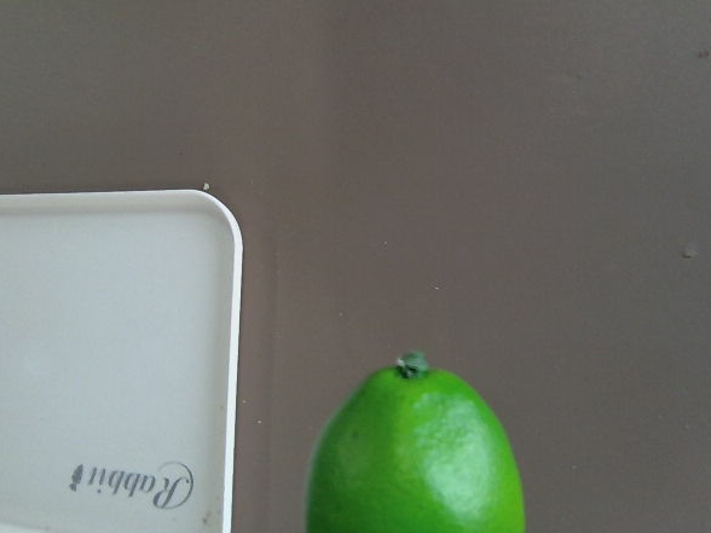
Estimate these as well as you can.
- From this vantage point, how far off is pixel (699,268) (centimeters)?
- 25.5 cm
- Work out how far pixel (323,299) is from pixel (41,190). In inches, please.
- 8.4 in
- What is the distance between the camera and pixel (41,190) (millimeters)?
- 373 mm
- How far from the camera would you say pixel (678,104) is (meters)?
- 0.261 m
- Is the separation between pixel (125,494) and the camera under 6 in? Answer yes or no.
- no
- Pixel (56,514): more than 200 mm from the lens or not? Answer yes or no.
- yes
